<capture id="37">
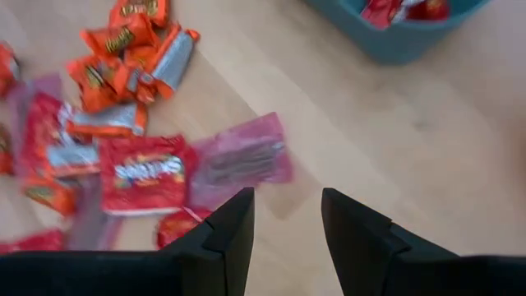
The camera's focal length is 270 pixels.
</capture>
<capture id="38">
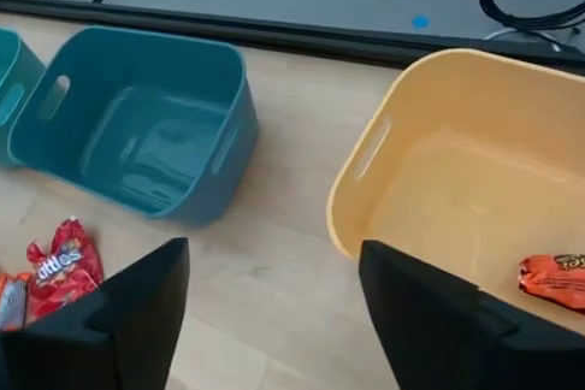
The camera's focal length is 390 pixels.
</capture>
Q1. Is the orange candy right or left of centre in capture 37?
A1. left

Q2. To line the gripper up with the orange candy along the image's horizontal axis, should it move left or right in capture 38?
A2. right

